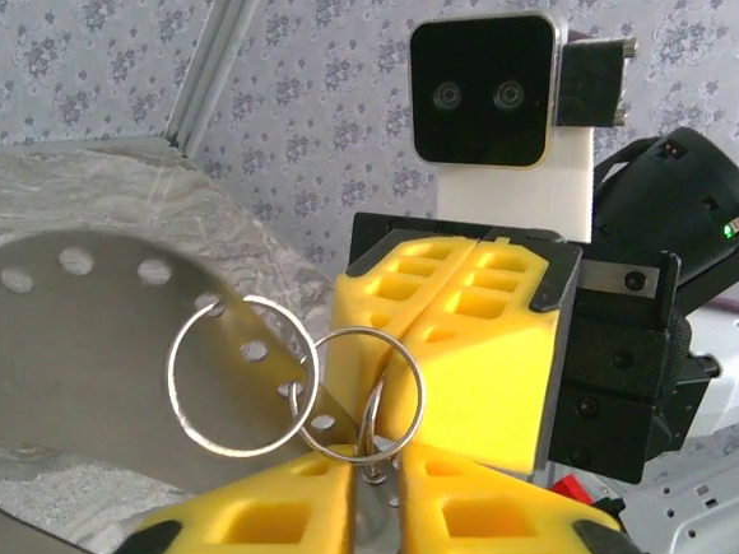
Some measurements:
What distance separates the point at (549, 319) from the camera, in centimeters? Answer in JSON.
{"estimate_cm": 9.8}
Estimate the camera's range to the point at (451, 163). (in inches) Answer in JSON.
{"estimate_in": 6.3}
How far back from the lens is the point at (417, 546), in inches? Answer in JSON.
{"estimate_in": 2.4}
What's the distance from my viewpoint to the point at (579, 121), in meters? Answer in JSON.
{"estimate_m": 0.143}
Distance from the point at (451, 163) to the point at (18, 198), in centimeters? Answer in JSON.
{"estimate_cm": 54.4}
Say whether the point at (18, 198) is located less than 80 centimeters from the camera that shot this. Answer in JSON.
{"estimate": true}
